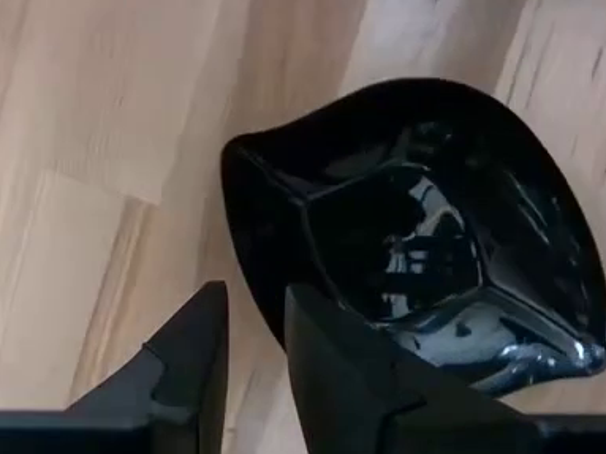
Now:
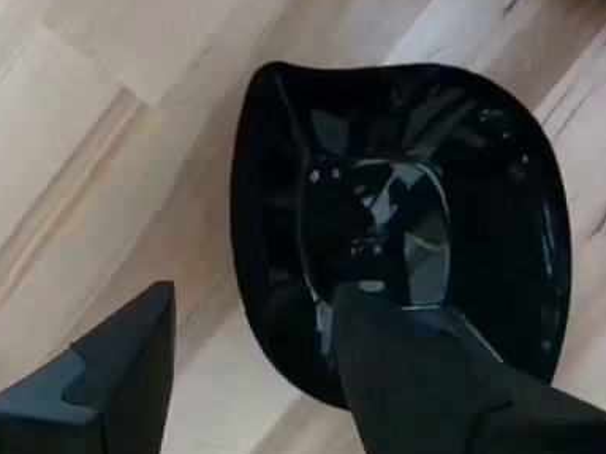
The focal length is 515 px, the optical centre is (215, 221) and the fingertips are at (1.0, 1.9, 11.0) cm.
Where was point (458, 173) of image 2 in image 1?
[439, 168]
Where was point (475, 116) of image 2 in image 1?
[417, 132]
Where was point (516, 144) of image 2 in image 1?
[464, 136]
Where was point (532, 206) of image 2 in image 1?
[500, 185]
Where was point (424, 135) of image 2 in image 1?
[391, 150]
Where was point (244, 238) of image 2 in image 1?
[266, 297]
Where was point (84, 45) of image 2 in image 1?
[85, 174]
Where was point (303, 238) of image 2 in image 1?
[327, 271]
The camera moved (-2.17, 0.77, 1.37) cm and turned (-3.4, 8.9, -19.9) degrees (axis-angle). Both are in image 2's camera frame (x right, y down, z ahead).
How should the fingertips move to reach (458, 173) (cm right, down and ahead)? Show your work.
In image 1: (439, 168)
Lens distortion: small
Corrected for the turn = (439, 168) rotated by (3.4, -8.9, 19.9) degrees = (361, 204)
Disparity in x = 361 - 458 = -97 px
Pixels from centre = 361 - 215 = 146 px
Depth = (focal length × move right - pixels from centre × move ahead) / disparity = (515 × (-2.17) - 146 × 1.37) / (-97) = (-1117.55 - 200.02) / (-97) = -1317.57 / (-97) = 13.6 cm
Right of the camera = (x - centre x) × depth / focal length = (458 - 215) × 13.6 / 515 = 6.4 cm
Down from the camera = (y - centre y) × depth / focal length = (173 - 221) × 13.6 / 515 = -1.3 cm
Offset = (right, down, depth) - fingertips = (6.4, -1.3, 13.6) - (1.0, 1.9, 11.0) = (5.4, -3.2, 2.6) cm
Between the fingers? no
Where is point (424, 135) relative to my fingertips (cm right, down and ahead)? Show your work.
In image 1: (391, 150)
Lens distortion: small
Corrected for the turn = (391, 150) rotated by (3.4, -8.9, 19.9) degrees = (326, 171)
Disparity in x = 326 - 424 = -98 px
Pixels from centre = 326 - 215 = 111 px
Depth = (focal length × move right - pixels from centre × move ahead) / disparity = (515 × (-2.17) - 111 × 1.37) / (-98) = (-1117.55 - 152.07) / (-98) = -1269.62 / (-98) = 13.0 cm
Right of the camera = (x - centre x) × depth / focal length = (424 - 215) × 13.0 / 515 = 5.3 cm
Down from the camera = (y - centre y) × depth / focal length = (135 - 221) × 13.0 / 515 = -2.2 cm
Offset = (right, down, depth) - fingertips = (5.3, -2.2, 13.0) - (1.0, 1.9, 11.0) = (4.3, -4.1, 2.0) cm
Between the fingers? no
